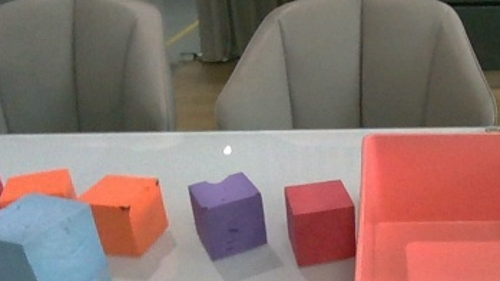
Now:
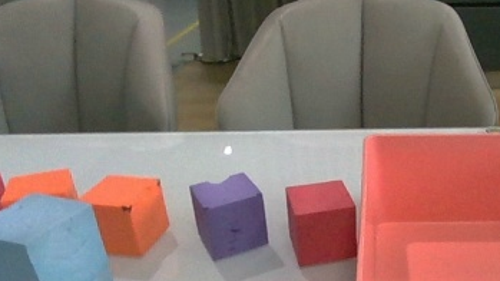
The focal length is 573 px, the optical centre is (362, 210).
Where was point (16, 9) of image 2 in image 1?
[15, 9]
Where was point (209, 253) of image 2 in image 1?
[208, 252]
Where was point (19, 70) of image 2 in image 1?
[18, 70]
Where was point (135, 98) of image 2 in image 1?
[134, 98]
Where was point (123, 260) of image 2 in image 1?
[122, 260]
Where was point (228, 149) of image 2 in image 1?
[227, 149]
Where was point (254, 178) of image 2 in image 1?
[253, 178]
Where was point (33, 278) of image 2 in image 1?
[31, 279]
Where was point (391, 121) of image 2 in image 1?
[391, 120]
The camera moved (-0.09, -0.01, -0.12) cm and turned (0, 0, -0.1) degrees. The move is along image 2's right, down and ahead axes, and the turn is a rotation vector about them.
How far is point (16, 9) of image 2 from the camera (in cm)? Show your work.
Match in image 1: (15, 9)
Lens distortion: small
With the camera's turn undone = (15, 9) rotated by (0, 0, 0.1) degrees = (15, 8)
Shift in x = 15 − 16 = -1 px, too small to triangulate
Depth by eye ≈ 105.5 cm
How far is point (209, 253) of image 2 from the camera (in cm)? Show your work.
Match in image 1: (208, 252)
Lens distortion: small
With the camera's turn undone = (208, 252) rotated by (0, 0, 0.1) degrees = (208, 252)
Shift in x = 208 − 209 = -1 px, too small to triangulate
Depth by eye ≈ 58.7 cm
